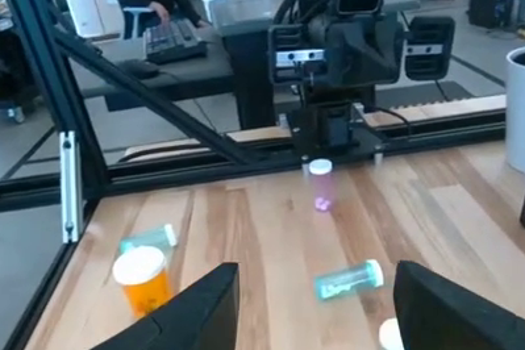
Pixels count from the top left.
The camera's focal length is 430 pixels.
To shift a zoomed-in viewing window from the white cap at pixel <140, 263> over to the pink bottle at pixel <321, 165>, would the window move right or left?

Right.

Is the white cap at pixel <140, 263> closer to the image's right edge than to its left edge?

No.

